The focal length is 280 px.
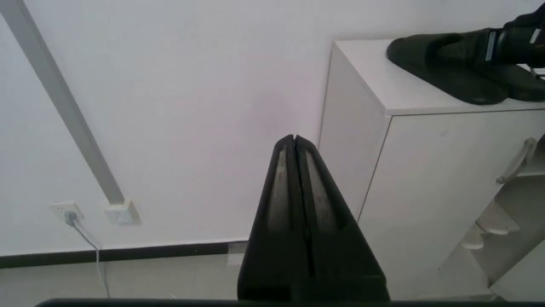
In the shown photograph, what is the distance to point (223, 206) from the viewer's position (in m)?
0.864

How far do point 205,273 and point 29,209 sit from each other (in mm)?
560

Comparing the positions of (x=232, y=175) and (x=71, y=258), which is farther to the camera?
(x=71, y=258)

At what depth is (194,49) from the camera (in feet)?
1.809

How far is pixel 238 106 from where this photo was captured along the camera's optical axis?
0.640m

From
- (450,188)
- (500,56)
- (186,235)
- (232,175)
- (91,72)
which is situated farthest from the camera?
(186,235)

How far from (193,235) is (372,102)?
2.531ft

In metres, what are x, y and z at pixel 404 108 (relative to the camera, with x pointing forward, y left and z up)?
(0.350, -0.167, 0.060)

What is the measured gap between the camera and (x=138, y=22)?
1.681 ft

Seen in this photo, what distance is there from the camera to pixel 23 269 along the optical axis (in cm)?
96.9

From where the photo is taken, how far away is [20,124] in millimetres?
626

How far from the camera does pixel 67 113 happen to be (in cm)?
60.0

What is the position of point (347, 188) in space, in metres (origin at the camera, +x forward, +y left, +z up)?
(0.529, -0.144, -0.059)

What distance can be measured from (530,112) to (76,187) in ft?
3.184

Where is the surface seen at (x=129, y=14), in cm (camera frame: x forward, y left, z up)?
(50.3, 25.7, 25.6)

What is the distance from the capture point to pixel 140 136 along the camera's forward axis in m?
0.670

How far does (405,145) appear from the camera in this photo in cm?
38.1

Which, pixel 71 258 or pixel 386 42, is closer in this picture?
pixel 386 42

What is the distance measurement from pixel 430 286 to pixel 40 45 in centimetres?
112.1

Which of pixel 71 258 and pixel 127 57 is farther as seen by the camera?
pixel 71 258

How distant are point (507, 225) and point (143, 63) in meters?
0.957

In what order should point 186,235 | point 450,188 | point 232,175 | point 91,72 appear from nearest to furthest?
point 450,188 < point 91,72 < point 232,175 < point 186,235

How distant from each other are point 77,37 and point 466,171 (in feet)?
2.359
